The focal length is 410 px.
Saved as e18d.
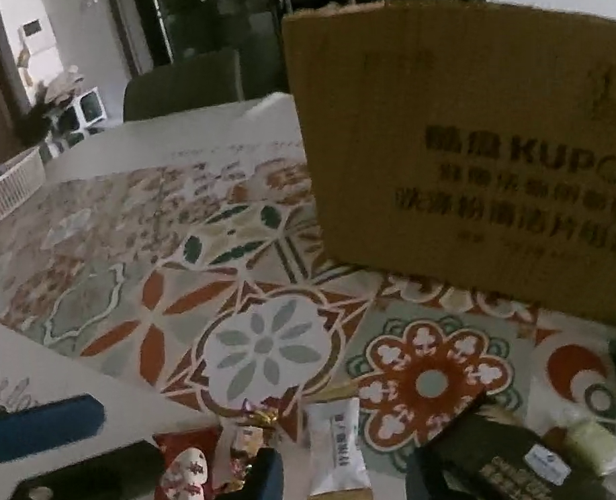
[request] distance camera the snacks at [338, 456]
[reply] about 142 millimeters
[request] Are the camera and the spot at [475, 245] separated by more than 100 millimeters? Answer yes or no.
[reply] yes
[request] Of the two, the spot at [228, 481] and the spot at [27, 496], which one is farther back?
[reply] the spot at [228, 481]
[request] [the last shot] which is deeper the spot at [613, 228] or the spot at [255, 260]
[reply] the spot at [255, 260]
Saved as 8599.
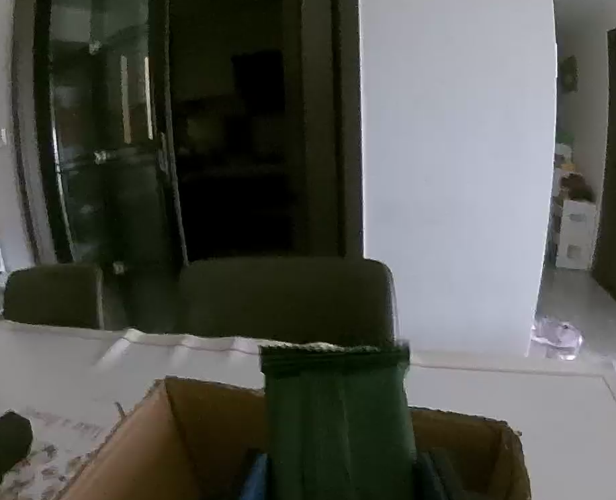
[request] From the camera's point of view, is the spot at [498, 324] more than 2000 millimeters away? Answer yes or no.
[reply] no
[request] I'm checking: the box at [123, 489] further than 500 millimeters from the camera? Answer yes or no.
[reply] no
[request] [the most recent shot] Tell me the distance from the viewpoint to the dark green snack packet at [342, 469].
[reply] about 103 millimeters
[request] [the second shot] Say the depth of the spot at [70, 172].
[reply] about 1672 millimeters
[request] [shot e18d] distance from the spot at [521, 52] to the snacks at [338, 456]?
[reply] about 172 millimeters
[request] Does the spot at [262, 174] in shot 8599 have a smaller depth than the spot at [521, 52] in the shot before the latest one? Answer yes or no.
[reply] no
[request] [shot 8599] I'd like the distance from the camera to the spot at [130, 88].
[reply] about 1497 millimeters
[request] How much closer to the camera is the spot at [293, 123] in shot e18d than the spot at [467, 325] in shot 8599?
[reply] 776 millimeters
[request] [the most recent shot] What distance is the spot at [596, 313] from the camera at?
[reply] about 2220 millimeters
